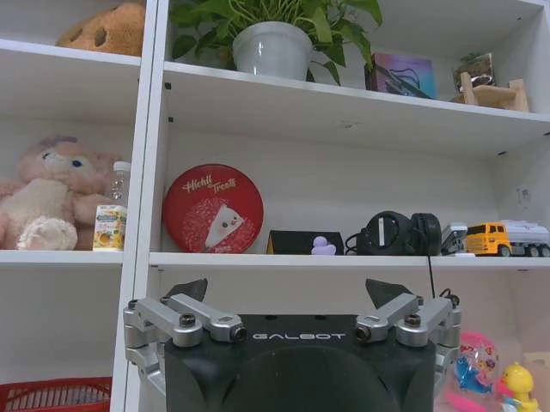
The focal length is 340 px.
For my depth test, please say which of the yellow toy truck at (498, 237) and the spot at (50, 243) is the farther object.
yellow toy truck at (498, 237)

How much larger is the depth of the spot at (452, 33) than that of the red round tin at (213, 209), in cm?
24.7

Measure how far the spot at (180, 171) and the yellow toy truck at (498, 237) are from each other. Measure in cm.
75.4

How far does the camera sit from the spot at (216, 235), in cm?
71.4

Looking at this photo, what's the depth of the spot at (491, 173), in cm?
102.5

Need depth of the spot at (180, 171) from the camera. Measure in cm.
80.5

